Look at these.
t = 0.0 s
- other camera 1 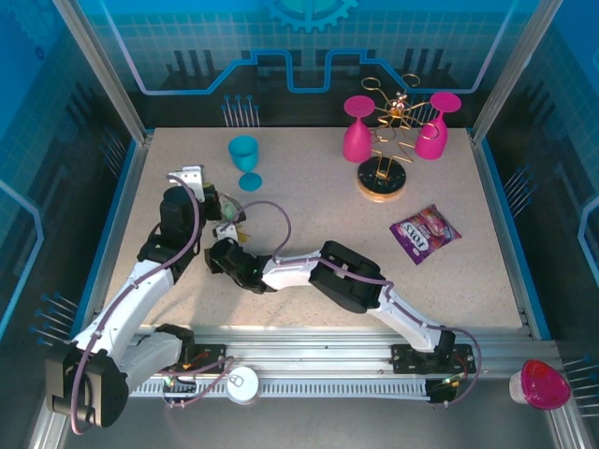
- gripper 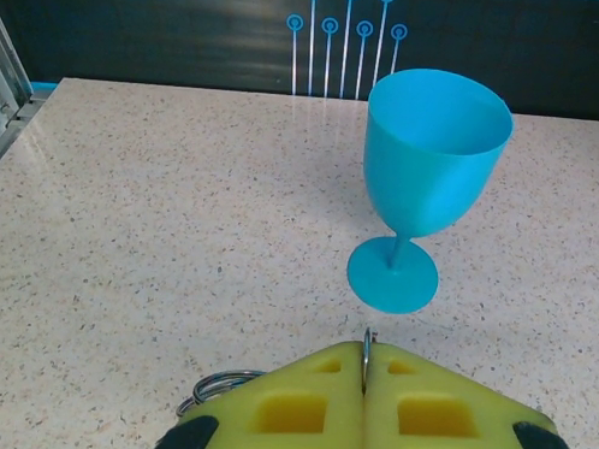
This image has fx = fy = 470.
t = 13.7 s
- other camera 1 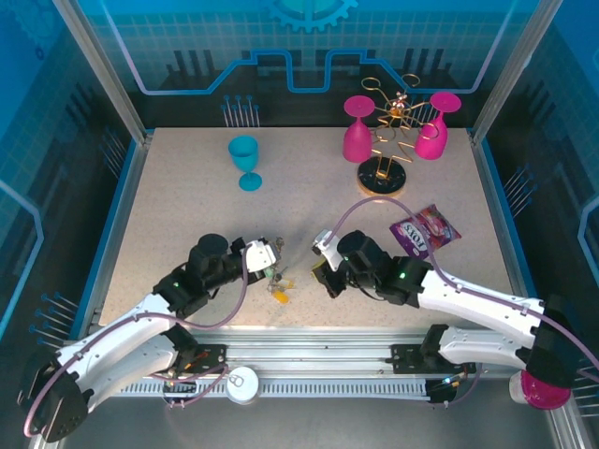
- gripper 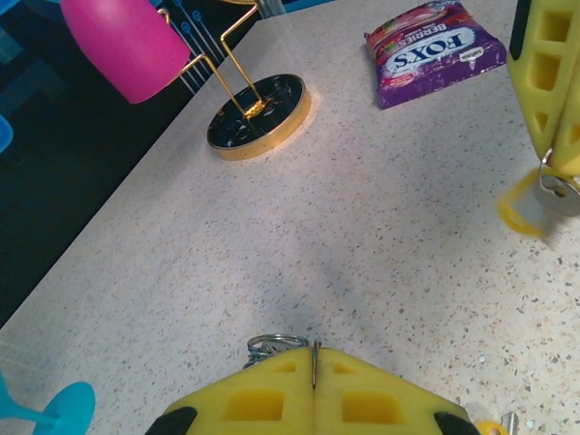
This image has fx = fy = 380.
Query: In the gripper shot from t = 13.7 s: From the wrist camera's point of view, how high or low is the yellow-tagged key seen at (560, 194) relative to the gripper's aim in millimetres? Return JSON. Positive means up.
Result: {"up_mm": 29}
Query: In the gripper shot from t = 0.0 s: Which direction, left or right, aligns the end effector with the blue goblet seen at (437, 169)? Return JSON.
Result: {"value": "right"}
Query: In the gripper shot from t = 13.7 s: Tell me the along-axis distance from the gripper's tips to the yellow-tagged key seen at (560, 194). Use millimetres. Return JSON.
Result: {"value_mm": 47}
